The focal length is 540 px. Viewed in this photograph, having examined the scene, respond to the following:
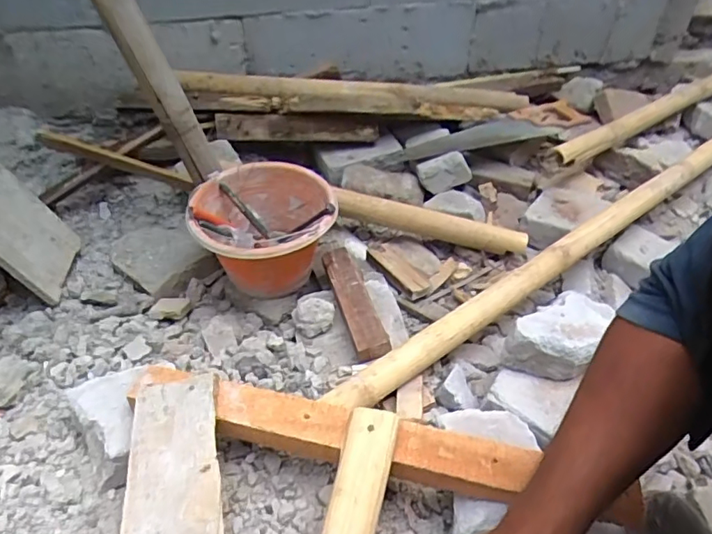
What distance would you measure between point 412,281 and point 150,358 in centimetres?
48.9

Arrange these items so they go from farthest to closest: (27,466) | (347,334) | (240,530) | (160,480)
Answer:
(347,334)
(27,466)
(240,530)
(160,480)

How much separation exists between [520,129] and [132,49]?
85.7 cm

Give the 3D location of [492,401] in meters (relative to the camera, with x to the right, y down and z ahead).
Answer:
(0.196, 0.193, 0.775)

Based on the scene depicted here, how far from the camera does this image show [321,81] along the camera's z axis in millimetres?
1344

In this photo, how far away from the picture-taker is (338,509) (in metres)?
0.55

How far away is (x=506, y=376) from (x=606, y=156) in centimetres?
78.2

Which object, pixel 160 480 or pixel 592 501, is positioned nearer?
pixel 592 501

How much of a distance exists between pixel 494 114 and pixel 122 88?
980mm

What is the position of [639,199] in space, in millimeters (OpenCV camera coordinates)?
(581, -138, 1107)

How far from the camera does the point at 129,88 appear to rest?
1.45 m

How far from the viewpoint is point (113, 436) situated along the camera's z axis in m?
0.69

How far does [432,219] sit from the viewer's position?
1.15m

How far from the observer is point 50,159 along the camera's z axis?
131.4 cm

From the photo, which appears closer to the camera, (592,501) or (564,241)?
(592,501)

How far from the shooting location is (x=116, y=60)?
1.34m

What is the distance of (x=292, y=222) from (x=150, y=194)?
40.1 cm

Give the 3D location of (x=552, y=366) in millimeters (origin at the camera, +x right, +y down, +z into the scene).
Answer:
(287, 145, 791)

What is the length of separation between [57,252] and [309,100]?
65.3cm

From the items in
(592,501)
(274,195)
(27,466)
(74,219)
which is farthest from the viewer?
(74,219)

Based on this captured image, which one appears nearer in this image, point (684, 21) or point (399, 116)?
point (399, 116)

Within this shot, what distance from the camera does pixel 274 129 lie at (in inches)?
50.69

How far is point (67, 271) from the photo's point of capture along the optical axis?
3.479 ft
